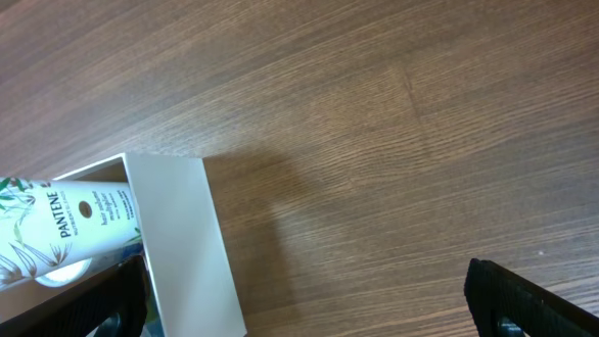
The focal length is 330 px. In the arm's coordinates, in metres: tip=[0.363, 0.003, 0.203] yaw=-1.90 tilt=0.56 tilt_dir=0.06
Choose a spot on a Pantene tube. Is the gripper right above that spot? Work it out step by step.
Pantene tube: pixel (63, 221)
Spot straight below the gripper: (371, 208)
Offset right in the picture ≈ -0.178 m
Offset up in the picture ≈ 0.001 m
Picture right, in the arm's axes = (cos(yaw), sin(yaw)) = (cos(-1.90), sin(-1.90)) = (-0.323, -0.946)
Picture up, in the arm's axes = (-sin(yaw), cos(yaw)) = (0.946, -0.323)
Move = offset right × picture right + offset up × picture up = -0.178 × (-0.323, -0.946) + 0.001 × (0.946, -0.323) = (0.058, 0.168) m
Goal = tip + move = (0.363, 0.003) + (0.058, 0.168) = (0.421, 0.171) m
Distance to move = √(0.058² + 0.168²) = 0.178 m
Lined up (within 0.02 m)? 0.178 ≥ 0.02, so no
